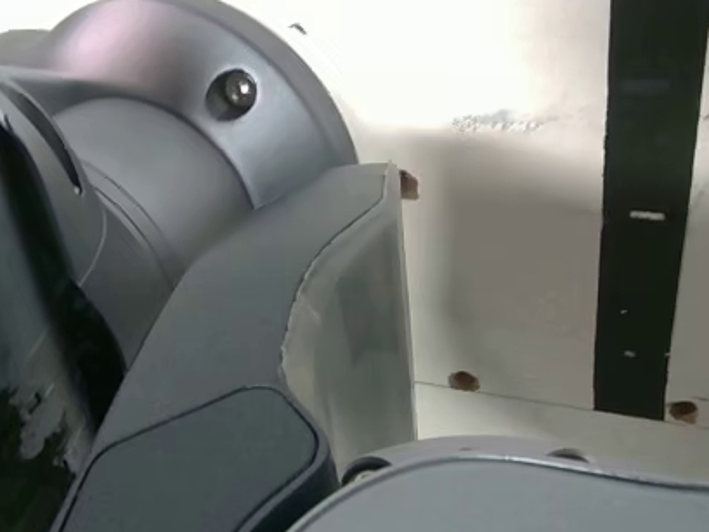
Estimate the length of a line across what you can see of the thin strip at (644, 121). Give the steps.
Physical span ≈ 2.0 cm
Endpoints: (608, 117), (697, 127)
Apparent span = √((697 - 608)² + (127 - 117)²) = 90 px
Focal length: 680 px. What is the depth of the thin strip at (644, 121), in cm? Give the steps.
Depth = focal length · physical span / apparent span = 680 · 2.0 / 90 = 15.1 cm
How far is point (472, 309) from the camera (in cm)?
19.8
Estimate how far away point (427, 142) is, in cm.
17.5
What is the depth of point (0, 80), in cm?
11.0
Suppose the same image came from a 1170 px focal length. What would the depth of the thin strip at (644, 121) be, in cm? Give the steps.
Depth = focal length · physical span / apparent span = 1170 · 2.0 / 90 = 26.0 cm
